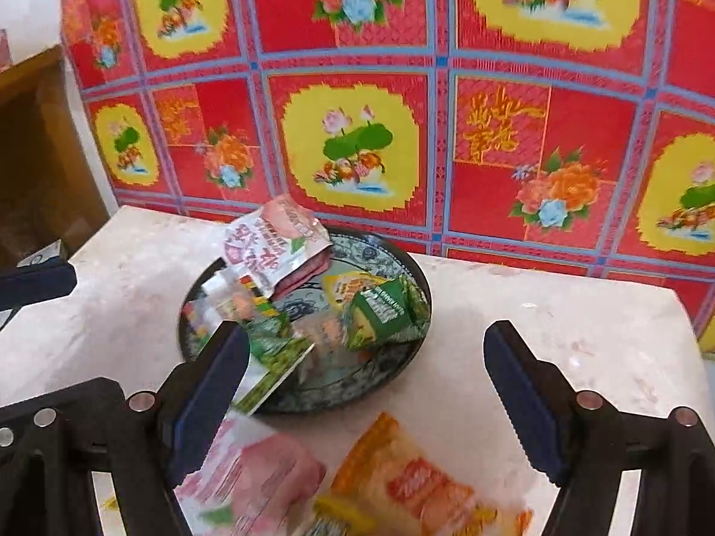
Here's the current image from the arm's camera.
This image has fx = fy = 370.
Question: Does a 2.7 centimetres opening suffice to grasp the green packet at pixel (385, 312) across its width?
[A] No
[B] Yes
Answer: A

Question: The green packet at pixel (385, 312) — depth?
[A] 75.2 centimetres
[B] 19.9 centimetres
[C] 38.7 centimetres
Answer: B

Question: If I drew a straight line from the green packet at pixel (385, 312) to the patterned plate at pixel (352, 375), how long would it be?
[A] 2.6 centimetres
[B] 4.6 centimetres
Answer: B

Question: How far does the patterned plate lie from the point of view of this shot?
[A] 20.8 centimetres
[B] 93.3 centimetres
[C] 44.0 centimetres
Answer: A

